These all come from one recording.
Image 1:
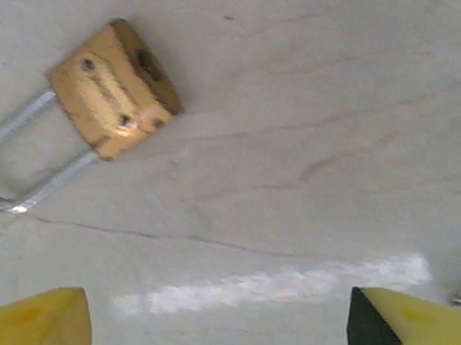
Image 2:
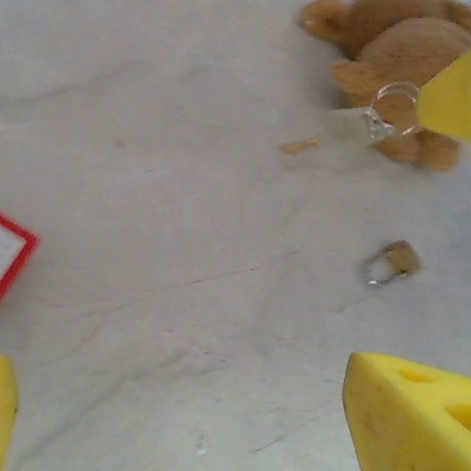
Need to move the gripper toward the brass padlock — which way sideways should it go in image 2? right
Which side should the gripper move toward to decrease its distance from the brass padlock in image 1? left
